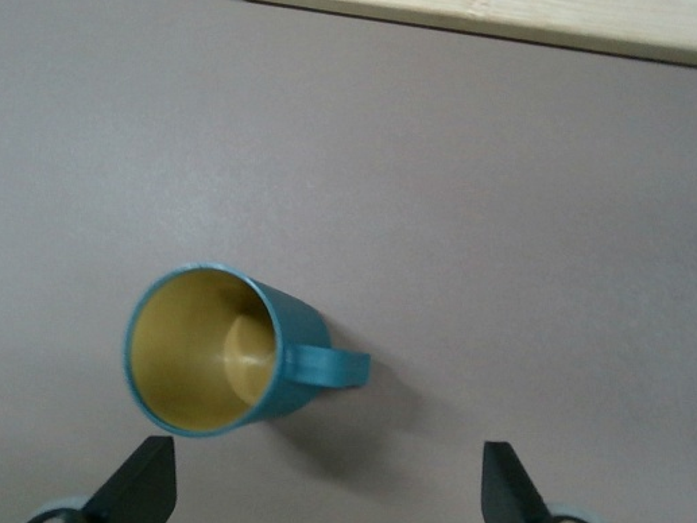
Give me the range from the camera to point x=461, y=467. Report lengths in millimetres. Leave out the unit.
293
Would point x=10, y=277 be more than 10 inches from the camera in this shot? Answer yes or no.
yes
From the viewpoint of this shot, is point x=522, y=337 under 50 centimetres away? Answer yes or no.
yes
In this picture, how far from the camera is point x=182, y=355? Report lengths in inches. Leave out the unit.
11.3
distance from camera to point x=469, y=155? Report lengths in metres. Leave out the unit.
0.331
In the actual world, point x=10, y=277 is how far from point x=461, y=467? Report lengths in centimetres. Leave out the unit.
35.8
